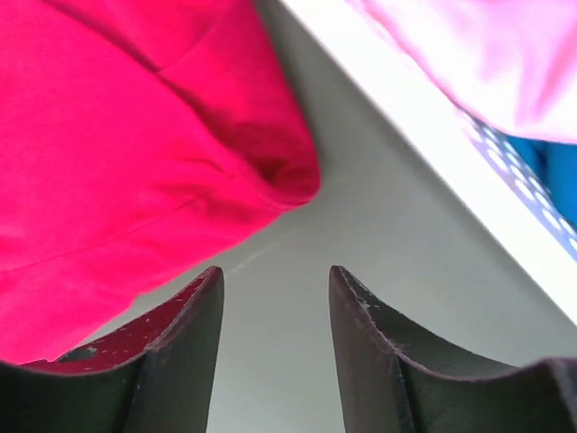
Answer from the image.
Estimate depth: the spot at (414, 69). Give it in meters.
0.11 m

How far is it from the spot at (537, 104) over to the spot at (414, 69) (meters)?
0.04 m

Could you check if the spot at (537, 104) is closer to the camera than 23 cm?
yes

